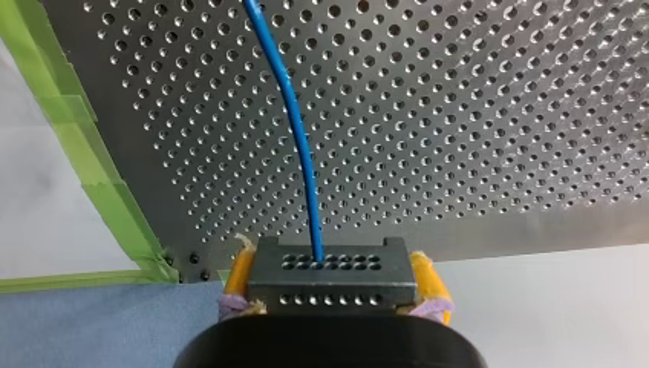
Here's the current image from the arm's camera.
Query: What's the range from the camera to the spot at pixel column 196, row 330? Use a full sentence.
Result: The picture puts the spot at pixel column 196, row 330 at a depth of 63.5 centimetres.
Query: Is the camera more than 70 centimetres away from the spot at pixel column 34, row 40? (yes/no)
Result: no
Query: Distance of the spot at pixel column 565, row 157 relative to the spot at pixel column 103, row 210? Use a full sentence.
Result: The actual distance between the spot at pixel column 103, row 210 and the spot at pixel column 565, row 157 is close to 43.3 centimetres.
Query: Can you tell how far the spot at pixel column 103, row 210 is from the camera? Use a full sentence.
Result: The z-distance from the camera to the spot at pixel column 103, row 210 is 45.7 centimetres.
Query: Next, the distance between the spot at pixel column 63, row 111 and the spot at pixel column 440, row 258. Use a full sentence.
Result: Taking depth into account, the spot at pixel column 63, row 111 and the spot at pixel column 440, row 258 are 38.1 centimetres apart.
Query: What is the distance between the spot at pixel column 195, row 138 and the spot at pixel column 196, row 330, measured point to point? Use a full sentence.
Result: Between the spot at pixel column 195, row 138 and the spot at pixel column 196, row 330, the distance is 34.0 centimetres.
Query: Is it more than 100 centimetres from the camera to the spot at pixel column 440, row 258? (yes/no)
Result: no
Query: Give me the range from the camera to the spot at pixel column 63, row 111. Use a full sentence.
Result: The camera is separated from the spot at pixel column 63, row 111 by 38.3 centimetres.
